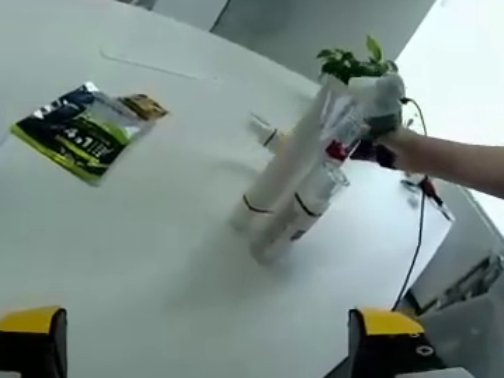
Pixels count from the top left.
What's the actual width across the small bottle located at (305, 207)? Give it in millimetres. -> 34
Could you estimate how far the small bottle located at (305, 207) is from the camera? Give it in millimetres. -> 260
